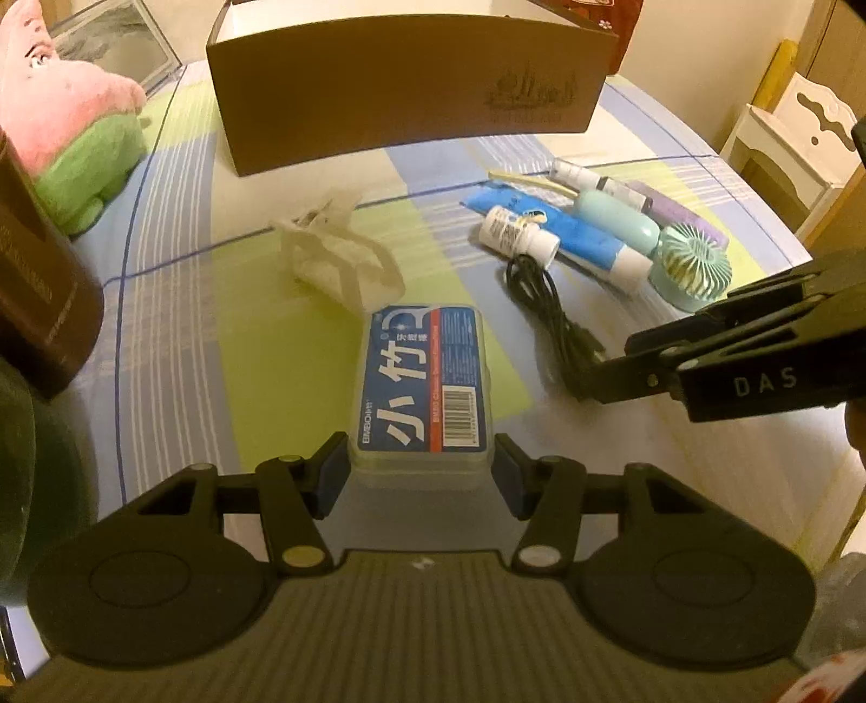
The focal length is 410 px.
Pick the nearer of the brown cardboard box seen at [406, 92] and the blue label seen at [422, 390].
the blue label

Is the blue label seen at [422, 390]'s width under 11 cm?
yes

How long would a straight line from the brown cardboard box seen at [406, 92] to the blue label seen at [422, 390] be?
24.2 cm

